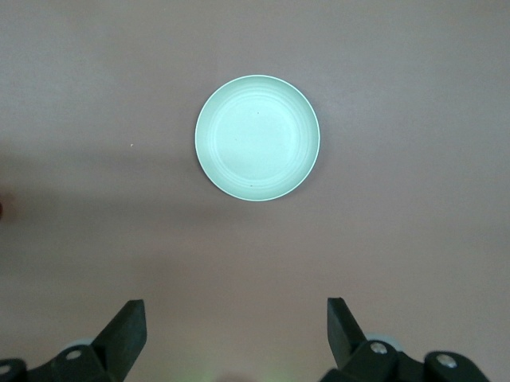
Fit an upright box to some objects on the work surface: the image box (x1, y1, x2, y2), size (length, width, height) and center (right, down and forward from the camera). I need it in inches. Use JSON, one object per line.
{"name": "mint green plate", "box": [195, 75, 320, 201], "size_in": [8.8, 8.7, 0.7], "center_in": [0.2, -3.8, 22.8]}

